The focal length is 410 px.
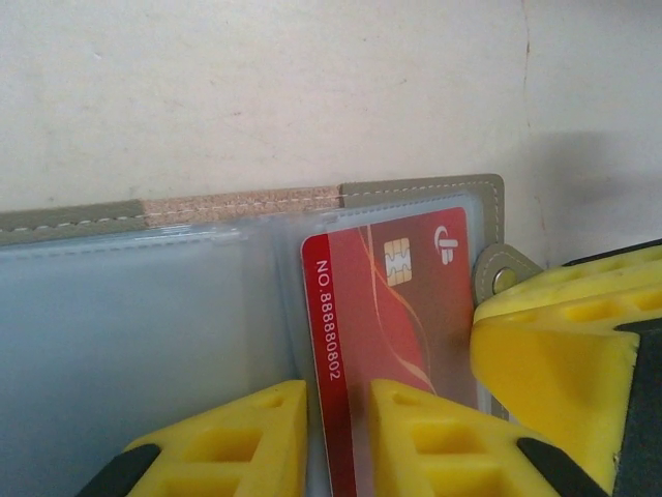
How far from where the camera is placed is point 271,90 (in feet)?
0.297

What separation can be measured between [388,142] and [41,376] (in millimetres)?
90

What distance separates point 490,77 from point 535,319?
0.240ft

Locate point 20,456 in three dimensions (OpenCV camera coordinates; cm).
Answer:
(-5.4, 3.6, 7.0)

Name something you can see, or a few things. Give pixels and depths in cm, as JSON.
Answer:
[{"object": "red card", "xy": [383, 322], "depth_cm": 10.3}]

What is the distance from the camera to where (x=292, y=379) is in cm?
9.4

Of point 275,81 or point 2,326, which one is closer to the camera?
point 2,326

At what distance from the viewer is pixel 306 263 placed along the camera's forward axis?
9.0 cm

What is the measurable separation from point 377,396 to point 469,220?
0.062 m

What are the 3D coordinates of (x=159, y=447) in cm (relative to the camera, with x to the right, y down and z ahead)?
(-2.7, 3.1, 6.3)

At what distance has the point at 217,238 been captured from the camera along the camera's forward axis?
0.084 m

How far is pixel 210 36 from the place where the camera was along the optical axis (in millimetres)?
83

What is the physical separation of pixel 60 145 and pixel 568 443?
114mm

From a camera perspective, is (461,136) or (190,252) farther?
(461,136)

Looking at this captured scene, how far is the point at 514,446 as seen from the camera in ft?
0.203

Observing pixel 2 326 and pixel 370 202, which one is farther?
pixel 370 202

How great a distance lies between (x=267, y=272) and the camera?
0.089m

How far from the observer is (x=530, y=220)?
0.137 m
